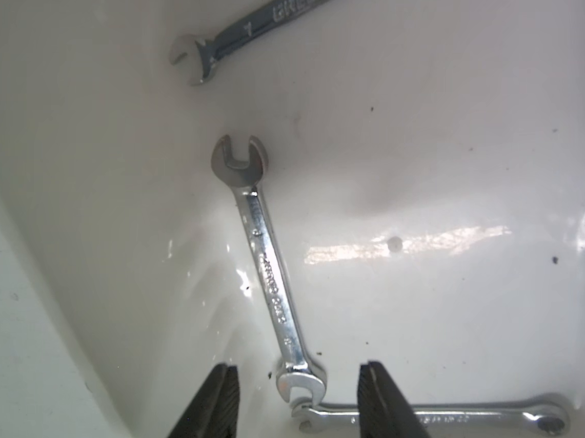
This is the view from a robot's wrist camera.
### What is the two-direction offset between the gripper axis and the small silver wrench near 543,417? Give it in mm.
The in-plane displacement from the gripper axis to the small silver wrench near 543,417 amounts to 105 mm right and 65 mm down.

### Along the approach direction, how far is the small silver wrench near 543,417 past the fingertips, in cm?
The remaining forward travel before the fingers are even with the small silver wrench near 543,417 is 2.8 cm.

